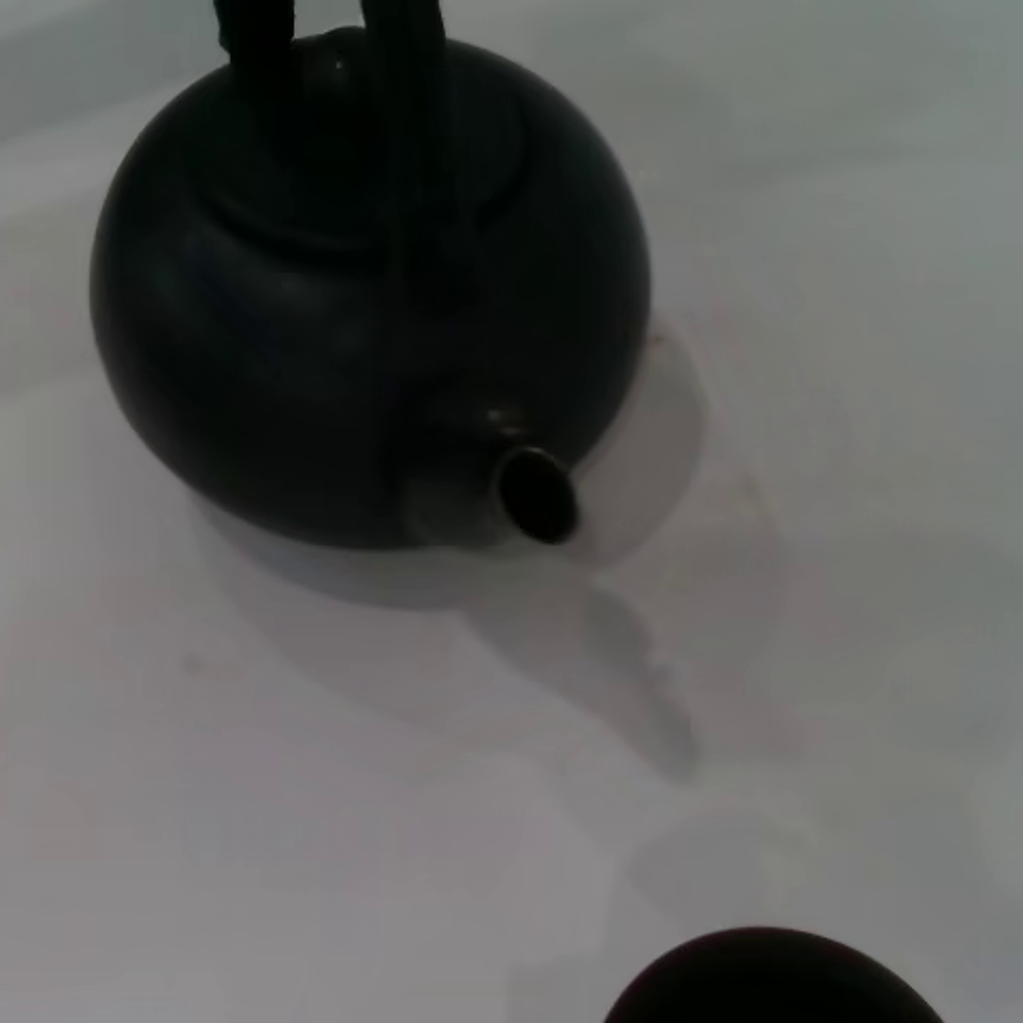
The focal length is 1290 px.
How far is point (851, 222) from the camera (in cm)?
39.2
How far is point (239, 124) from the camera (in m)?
0.269
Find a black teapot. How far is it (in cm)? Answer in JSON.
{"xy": [371, 267], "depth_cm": 25.7}
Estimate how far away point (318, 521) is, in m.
0.285
